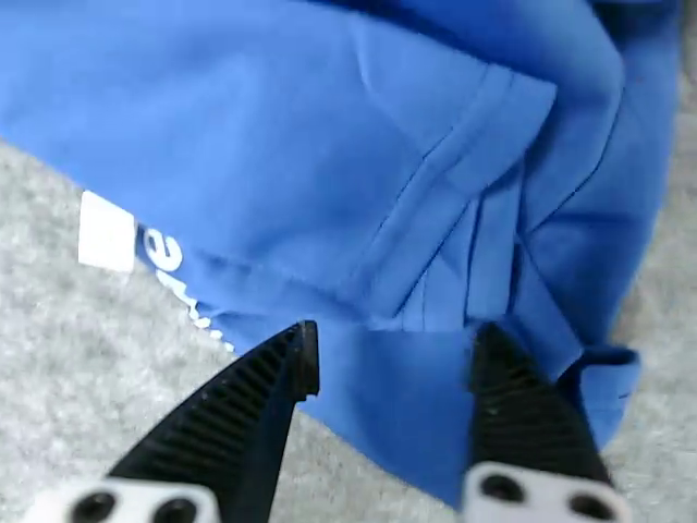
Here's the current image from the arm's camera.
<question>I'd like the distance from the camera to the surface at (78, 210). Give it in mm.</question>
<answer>approximately 160 mm</answer>
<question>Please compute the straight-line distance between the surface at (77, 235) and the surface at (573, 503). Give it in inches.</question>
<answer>approximately 6.1 in</answer>
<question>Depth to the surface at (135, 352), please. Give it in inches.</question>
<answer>approximately 7.0 in</answer>
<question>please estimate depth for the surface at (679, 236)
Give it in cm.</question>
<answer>approximately 16.8 cm</answer>
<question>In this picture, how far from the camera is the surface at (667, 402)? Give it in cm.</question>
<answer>approximately 19.3 cm</answer>
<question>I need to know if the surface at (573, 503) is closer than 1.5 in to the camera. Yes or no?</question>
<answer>no</answer>
